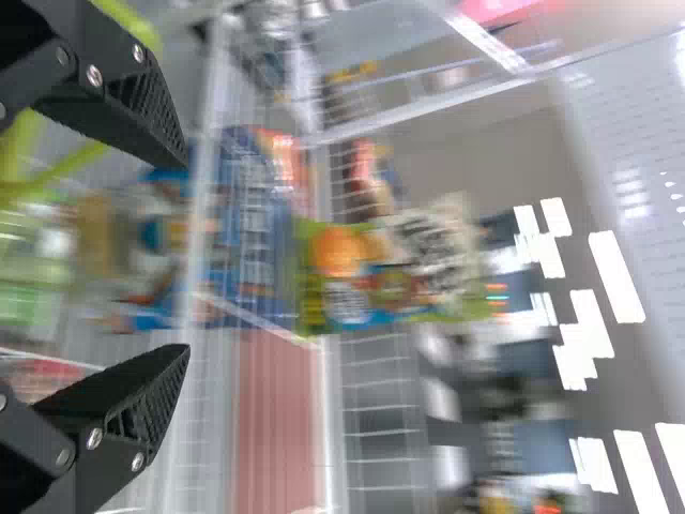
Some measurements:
**In terms of depth, which comes first from the camera: the surface at (67,411) or the surface at (24,426)? Tell me briefly.**
The surface at (24,426), it seems.

**Tell me which of the surface at (122,480) and the surface at (29,446) is more distant from the lens. Tell me briefly.**
Looks like the surface at (122,480).

**The surface at (30,453) is how far from the camera? No need to be exact. Tell me briefly.**
Somewhere near 9 cm.

**Say how far the surface at (30,453) is from the surface at (122,480). No need to be exact. Tell me briefly.**
roughly 3 cm

